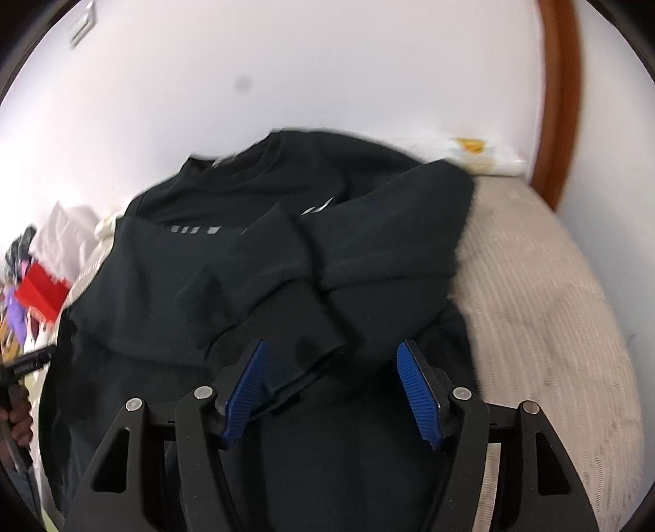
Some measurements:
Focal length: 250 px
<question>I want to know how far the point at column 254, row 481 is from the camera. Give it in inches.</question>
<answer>Depth: 4.5 in.</answer>
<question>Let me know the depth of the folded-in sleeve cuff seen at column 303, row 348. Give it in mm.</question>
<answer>Depth: 143 mm.</answer>
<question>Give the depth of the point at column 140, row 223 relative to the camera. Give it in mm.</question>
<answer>329 mm.</answer>
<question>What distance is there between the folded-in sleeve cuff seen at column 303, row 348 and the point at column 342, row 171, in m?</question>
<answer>My estimate is 0.238 m.</answer>
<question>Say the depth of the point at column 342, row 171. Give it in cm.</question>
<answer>It's 30.0 cm away.</answer>
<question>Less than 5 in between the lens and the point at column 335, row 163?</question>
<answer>No</answer>
